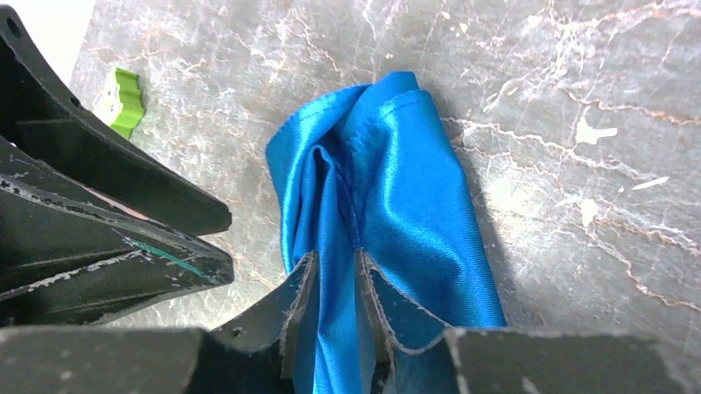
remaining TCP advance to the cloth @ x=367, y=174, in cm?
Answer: 3.2
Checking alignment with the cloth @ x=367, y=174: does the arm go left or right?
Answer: right
